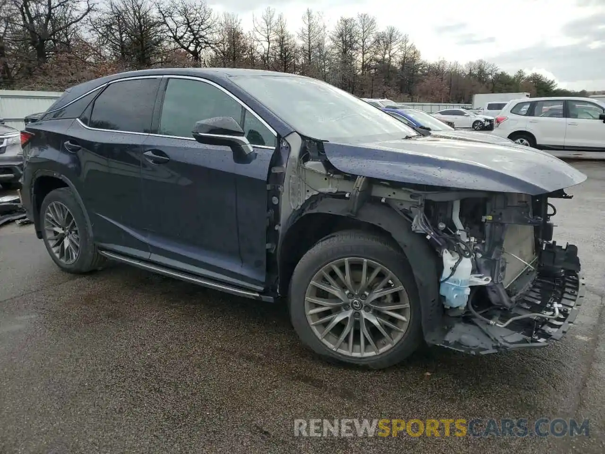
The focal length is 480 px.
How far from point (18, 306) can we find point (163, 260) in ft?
4.67

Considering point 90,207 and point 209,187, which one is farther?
point 90,207

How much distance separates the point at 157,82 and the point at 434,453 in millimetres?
3161

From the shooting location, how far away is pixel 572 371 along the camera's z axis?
288cm

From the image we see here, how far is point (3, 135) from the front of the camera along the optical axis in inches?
347

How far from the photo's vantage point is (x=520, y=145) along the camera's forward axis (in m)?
3.45

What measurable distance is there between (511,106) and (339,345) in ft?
45.5

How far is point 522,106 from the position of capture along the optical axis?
14242 mm

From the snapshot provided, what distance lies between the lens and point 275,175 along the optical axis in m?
2.98

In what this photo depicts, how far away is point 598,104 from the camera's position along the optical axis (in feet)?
43.2

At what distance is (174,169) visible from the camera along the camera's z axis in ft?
11.3

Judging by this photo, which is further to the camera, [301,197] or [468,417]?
[301,197]

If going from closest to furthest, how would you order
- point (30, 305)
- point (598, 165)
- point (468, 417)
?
point (468, 417) < point (30, 305) < point (598, 165)

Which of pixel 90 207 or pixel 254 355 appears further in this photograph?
pixel 90 207

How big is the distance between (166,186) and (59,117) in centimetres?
172

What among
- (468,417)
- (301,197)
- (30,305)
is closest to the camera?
(468,417)

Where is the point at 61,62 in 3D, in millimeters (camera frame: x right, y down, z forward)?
(-13976, -9532, 28141)

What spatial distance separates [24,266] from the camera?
5105 millimetres

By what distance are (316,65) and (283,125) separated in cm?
4505

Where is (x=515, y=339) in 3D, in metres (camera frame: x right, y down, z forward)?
(1.10, 0.58, 2.51)

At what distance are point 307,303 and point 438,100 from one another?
220ft

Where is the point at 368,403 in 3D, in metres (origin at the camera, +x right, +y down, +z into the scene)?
(0.36, 0.95, 2.61)

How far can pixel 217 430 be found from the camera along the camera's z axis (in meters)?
2.41
